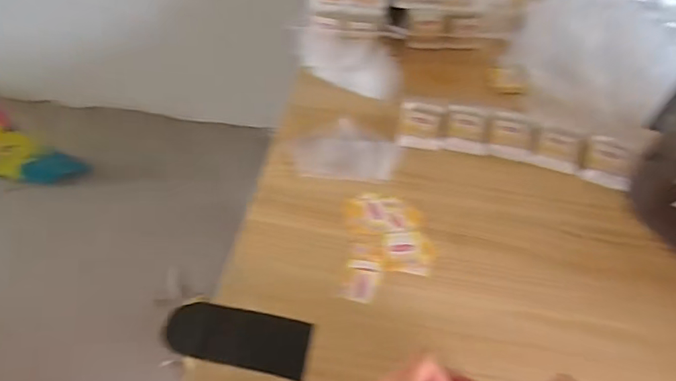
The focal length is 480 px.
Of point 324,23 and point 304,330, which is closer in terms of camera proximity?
point 304,330

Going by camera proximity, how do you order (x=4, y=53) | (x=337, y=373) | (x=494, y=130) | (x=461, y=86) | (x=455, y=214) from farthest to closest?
(x=4, y=53) → (x=461, y=86) → (x=494, y=130) → (x=455, y=214) → (x=337, y=373)

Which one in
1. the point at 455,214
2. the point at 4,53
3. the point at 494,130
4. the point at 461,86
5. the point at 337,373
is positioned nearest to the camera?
the point at 337,373

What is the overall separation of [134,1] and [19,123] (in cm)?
49.0

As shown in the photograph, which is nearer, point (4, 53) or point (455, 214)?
point (455, 214)

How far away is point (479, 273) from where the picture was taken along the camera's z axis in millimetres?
562

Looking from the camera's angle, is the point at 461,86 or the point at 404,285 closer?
the point at 404,285

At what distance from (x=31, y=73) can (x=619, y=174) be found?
1.528m

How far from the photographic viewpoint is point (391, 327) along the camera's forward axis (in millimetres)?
527

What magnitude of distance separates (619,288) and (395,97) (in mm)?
376

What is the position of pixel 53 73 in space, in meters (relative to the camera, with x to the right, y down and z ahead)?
(-0.852, -0.351, 1.426)

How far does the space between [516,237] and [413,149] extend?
17.7 centimetres

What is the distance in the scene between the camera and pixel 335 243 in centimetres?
58.0

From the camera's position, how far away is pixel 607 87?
63.6cm

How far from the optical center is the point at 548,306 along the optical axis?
549mm

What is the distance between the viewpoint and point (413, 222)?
1.949 ft

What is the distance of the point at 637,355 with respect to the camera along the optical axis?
0.514 m

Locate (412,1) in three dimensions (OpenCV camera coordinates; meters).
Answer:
(0.111, -0.284, 0.713)

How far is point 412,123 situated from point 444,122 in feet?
0.147

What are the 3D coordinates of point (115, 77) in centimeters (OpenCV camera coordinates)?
(-68.9, -34.9, 147.0)

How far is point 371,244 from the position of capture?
1.893 feet

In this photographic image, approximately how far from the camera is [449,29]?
735mm

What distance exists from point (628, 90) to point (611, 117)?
0.039 metres
